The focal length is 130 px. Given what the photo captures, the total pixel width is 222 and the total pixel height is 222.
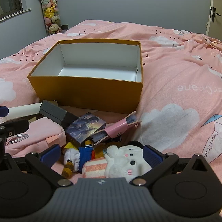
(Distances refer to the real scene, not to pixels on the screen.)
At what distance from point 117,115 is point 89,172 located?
7.32 inches

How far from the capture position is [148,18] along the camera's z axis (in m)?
1.521

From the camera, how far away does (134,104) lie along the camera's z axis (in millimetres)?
307

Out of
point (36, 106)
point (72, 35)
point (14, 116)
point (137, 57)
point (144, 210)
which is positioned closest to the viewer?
point (144, 210)

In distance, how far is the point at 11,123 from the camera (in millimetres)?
117

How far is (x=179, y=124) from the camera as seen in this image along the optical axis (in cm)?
20.5

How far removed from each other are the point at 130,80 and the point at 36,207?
0.426 m

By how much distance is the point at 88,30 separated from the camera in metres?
0.822

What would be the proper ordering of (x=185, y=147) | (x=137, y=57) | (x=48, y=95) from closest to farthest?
(x=185, y=147), (x=48, y=95), (x=137, y=57)

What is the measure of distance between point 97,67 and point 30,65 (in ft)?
0.881

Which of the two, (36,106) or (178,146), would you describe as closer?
(178,146)

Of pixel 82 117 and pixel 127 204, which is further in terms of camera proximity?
pixel 82 117

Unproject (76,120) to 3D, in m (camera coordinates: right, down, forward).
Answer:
(-0.082, 0.022, 0.291)

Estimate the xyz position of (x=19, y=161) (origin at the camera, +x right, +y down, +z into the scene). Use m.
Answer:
(-0.062, 0.035, 0.067)

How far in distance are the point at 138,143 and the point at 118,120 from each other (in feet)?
0.376

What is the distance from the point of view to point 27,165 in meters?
0.067

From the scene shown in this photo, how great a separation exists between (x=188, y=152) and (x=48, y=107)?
0.288 metres

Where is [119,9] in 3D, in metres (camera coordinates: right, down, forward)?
(0.152, -1.530, 1.487)

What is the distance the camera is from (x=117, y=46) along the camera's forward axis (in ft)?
1.304

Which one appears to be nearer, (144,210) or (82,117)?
(144,210)

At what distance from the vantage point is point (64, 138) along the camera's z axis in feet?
0.716

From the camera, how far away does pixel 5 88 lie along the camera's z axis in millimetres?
262

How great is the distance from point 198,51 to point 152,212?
0.963m
